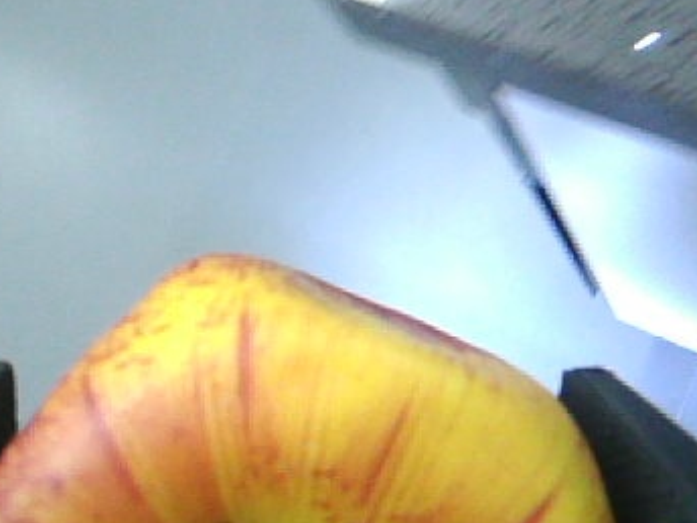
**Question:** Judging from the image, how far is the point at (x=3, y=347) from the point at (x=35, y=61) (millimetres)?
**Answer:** 383 mm

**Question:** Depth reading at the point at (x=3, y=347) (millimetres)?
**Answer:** 1261 mm

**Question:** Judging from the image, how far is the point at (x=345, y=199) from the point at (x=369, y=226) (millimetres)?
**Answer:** 44 mm

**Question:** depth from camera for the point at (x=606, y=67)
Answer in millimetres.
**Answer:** 280 mm

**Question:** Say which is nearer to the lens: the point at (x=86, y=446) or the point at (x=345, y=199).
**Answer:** the point at (x=86, y=446)

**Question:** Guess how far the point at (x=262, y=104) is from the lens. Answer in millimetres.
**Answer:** 1208 mm

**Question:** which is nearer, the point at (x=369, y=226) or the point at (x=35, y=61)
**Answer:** the point at (x=369, y=226)

